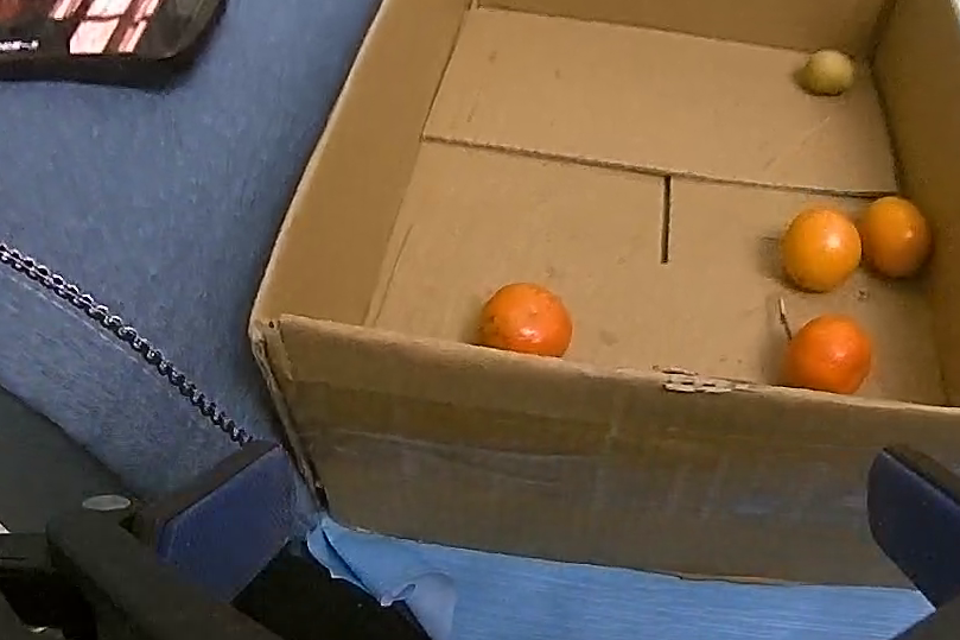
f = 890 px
width of the orange @ [820, 245] in scene:
0.039 m
the orange @ [820, 245] camera distance:
0.413 m
the cardboard box @ [576, 106] range from camera:
0.503 m
the small yellow-green fruit @ [826, 74] z distance from camera:
0.518 m
